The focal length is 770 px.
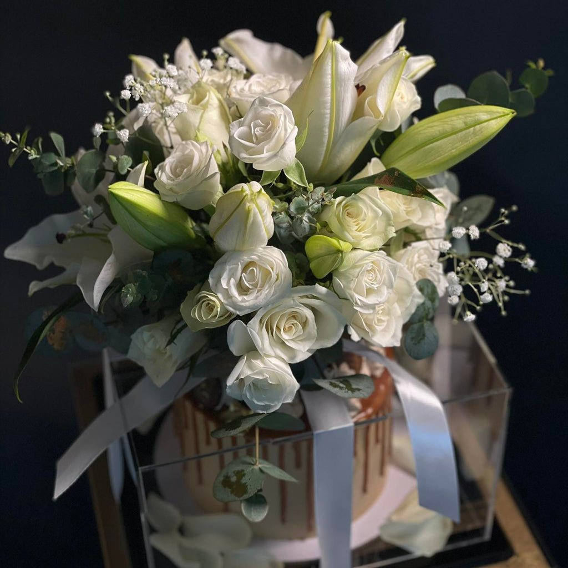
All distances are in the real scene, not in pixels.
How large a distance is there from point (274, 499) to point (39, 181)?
71cm

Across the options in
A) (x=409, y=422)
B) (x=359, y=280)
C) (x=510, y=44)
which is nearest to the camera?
(x=359, y=280)

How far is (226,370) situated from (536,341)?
2.29 ft

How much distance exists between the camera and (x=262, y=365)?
570mm

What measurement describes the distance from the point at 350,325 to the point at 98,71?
0.71 meters

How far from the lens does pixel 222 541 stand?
0.81 m

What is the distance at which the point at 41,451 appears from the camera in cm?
119

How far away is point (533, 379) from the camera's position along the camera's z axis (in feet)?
3.95

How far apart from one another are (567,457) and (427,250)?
2.14 feet

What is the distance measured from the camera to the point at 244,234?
0.55 meters

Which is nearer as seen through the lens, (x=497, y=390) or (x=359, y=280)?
(x=359, y=280)

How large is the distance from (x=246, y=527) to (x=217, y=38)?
705 mm

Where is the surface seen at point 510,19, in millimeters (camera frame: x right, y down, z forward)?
(314, -368, 1071)

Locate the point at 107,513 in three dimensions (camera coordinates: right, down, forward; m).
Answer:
(-0.21, 0.27, 0.91)

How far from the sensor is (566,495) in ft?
3.77

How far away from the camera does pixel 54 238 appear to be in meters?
0.72

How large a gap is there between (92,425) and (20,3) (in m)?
0.65

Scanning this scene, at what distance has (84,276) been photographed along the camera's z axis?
2.04 feet

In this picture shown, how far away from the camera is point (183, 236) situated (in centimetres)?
60

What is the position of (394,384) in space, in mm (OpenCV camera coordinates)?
(107, 97, 747)

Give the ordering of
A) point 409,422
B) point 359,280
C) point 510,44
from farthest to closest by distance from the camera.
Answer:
point 510,44 > point 409,422 > point 359,280

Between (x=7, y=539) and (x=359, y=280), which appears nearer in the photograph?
(x=359, y=280)
